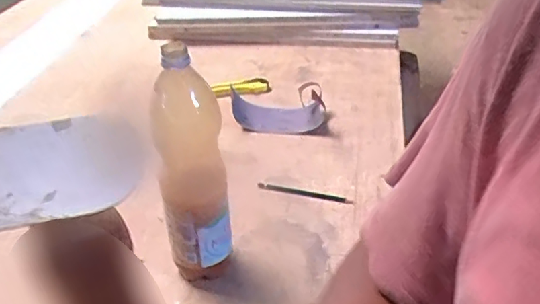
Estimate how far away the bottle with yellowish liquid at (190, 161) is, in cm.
65.9
